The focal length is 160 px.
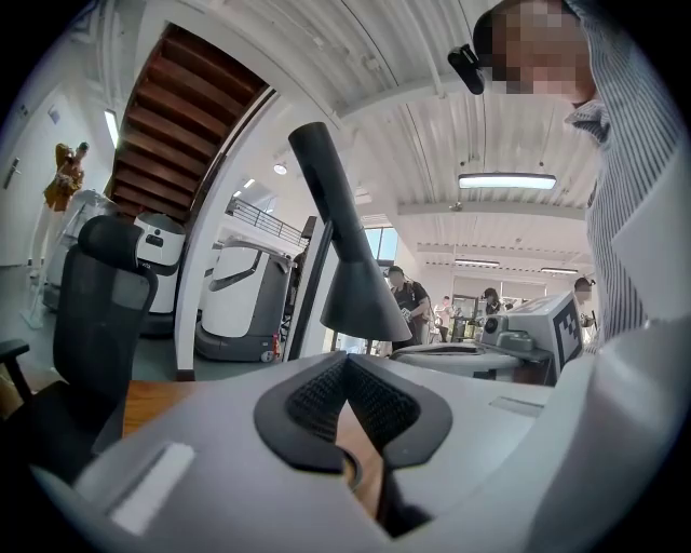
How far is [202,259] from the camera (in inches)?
30.97

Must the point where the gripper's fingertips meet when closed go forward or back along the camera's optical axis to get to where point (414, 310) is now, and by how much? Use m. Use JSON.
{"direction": "forward", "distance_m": 1.577}

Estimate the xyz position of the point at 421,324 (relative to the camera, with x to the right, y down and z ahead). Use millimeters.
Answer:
(849, 554, 1669)

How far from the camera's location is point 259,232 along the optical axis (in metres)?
5.40

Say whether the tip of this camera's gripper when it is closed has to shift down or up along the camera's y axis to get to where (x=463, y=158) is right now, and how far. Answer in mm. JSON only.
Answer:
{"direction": "up", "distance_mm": 1462}

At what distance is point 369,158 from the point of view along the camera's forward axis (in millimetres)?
1860

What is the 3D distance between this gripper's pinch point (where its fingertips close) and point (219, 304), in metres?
1.45

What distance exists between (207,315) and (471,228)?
14.371 feet

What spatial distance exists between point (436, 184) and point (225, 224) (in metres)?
5.76

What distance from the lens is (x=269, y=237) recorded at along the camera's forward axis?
5701 mm

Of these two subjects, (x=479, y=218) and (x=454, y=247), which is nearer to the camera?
(x=479, y=218)

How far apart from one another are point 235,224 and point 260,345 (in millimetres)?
5041

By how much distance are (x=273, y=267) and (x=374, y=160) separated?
6.143ft

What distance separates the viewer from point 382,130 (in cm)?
146.3

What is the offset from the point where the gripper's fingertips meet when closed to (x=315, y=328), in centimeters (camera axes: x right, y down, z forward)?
(-24.4, 38.4, 115.5)

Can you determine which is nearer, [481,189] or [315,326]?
[315,326]

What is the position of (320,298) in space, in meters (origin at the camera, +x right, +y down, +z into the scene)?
(-0.198, 0.191, 1.278)

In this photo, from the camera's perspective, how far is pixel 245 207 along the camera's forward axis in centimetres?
493.5

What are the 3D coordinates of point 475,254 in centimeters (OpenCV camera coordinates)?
(333.7, -52.1, 350.2)

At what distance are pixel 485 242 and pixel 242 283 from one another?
4749 millimetres

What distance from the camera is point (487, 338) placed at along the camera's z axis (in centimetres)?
12.7

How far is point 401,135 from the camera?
1.47 m

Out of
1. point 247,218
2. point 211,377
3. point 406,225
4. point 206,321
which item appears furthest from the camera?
point 247,218

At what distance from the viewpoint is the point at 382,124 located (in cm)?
139.4

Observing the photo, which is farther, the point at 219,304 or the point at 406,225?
the point at 406,225

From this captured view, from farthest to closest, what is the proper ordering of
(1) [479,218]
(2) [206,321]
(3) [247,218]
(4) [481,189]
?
1. (3) [247,218]
2. (1) [479,218]
3. (4) [481,189]
4. (2) [206,321]

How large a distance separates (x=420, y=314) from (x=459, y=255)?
3.20 metres
